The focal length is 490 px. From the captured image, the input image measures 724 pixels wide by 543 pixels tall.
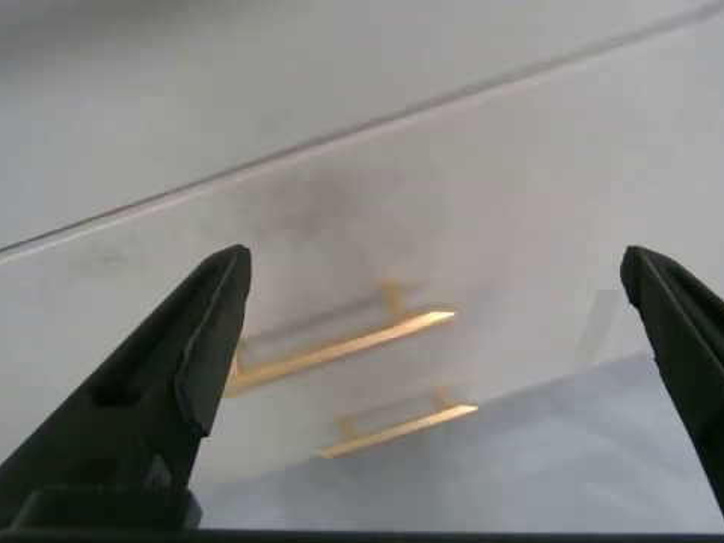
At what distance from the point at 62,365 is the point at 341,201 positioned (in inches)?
8.96

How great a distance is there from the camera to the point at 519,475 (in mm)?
651

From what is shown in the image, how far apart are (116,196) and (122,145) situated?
0.03 m

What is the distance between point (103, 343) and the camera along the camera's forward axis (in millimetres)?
333

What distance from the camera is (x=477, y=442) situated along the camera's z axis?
688 mm

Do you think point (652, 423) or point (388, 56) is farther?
point (652, 423)

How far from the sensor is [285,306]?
13.76 inches

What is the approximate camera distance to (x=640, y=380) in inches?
26.10

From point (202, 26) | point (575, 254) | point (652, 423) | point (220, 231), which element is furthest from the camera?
point (652, 423)

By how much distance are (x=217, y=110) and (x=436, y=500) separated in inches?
24.30

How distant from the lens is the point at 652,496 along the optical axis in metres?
0.59

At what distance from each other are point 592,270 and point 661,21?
8.96 inches

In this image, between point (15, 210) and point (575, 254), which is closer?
point (15, 210)

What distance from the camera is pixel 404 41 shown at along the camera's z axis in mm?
205

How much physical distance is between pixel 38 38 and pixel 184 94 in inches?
1.89

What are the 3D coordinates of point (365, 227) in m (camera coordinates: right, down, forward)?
(0.003, -0.027, 0.298)

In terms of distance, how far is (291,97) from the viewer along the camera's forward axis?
0.21 m

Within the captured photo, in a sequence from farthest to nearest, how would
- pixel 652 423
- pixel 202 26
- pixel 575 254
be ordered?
pixel 652 423
pixel 575 254
pixel 202 26

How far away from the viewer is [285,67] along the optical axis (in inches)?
7.96

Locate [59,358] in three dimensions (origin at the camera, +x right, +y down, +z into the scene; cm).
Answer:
(-19.7, 5.7, 33.8)

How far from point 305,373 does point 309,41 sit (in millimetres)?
312

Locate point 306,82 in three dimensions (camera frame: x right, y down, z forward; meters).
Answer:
(-0.023, -0.080, 0.210)

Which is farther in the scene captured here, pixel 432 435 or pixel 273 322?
pixel 432 435
